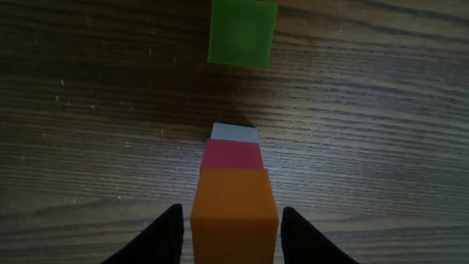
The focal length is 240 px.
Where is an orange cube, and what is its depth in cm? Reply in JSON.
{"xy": [234, 235], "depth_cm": 7.2}
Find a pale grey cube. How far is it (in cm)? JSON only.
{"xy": [234, 133], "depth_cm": 13.2}
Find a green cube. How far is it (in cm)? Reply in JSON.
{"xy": [242, 33], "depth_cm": 9.7}
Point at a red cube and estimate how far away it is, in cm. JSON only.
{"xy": [232, 154], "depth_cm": 10.3}
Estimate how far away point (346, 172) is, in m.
0.15
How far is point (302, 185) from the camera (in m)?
0.16
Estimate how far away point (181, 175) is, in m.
0.15
